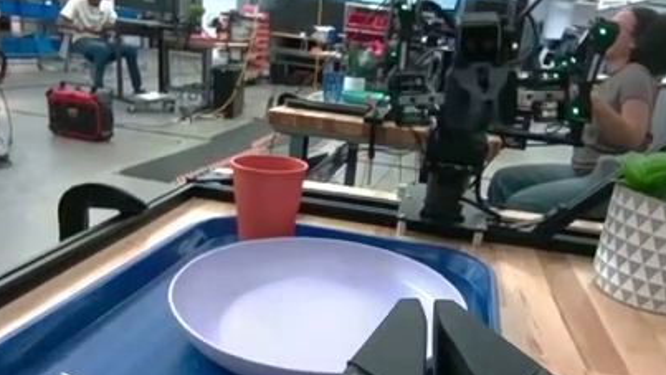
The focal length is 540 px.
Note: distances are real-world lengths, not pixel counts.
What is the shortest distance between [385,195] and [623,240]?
1.263ft

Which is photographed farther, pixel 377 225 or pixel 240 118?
pixel 240 118

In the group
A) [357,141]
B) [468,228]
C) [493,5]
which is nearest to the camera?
[493,5]

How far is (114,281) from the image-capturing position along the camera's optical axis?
0.493 meters

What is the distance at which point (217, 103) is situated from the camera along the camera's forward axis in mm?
5514

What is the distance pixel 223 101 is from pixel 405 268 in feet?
17.140

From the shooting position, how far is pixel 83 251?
569 millimetres

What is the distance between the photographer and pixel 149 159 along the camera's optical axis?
403.0 cm

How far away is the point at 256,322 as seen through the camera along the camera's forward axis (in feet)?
1.488

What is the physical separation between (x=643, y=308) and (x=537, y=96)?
26.2 cm

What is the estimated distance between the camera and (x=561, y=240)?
70.6 cm

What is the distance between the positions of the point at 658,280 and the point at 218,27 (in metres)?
5.429

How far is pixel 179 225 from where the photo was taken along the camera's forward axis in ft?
2.241

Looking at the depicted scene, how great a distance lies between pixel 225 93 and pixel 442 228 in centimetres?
505.3

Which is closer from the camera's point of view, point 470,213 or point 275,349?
point 275,349

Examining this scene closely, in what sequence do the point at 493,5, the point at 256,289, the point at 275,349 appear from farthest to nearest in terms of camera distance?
1. the point at 493,5
2. the point at 256,289
3. the point at 275,349

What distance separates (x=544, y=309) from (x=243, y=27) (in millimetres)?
5388

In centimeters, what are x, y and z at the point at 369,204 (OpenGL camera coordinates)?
(5.6, -2.6, -80.0)

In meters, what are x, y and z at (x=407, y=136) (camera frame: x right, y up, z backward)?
(0.236, 0.158, -1.683)

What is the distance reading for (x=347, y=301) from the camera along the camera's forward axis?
1.618 ft

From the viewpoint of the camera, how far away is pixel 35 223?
9.032 ft

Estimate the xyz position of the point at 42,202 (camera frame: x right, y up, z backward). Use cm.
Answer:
(-154.6, -8.9, -304.1)

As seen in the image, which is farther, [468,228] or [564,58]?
[468,228]
